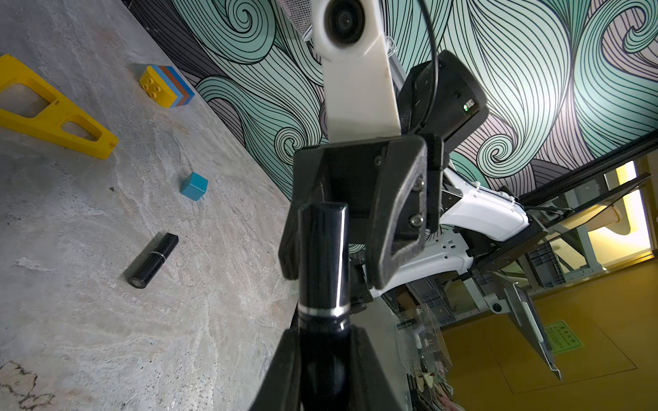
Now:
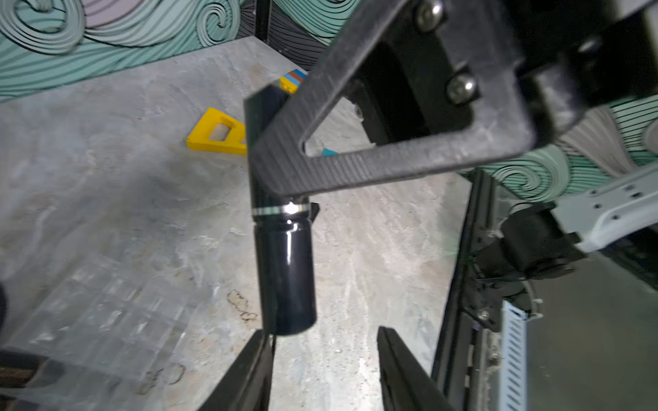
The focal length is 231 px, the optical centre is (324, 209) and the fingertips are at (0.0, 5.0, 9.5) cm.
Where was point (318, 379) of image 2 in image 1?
out of view
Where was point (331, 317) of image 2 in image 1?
[175, 375]
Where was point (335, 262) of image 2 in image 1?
[187, 306]
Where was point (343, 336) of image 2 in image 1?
[187, 394]
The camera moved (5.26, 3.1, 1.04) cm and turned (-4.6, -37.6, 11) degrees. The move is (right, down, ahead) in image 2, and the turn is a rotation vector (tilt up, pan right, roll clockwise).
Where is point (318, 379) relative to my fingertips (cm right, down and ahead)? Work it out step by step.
Same point in image 1: out of view, so can't triangulate
Depth by eye ≈ 27.0 cm
Right of the camera ≈ -0.7 cm
Down from the camera ≈ 18.6 cm
Offset = (right, down, depth) − fingertips = (-0.7, 18.6, 27.0) − (0.0, 5.0, 9.5) = (-0.7, 13.6, 17.5) cm
Between the fingers? no
